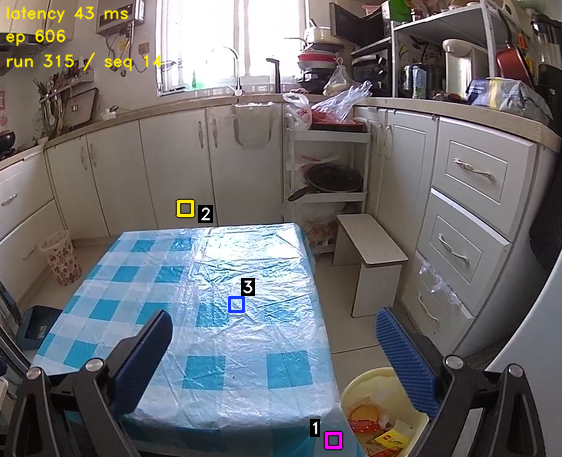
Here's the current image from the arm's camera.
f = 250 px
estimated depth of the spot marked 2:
133 cm
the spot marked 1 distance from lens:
21 cm
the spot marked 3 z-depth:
40 cm
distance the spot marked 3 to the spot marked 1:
27 cm
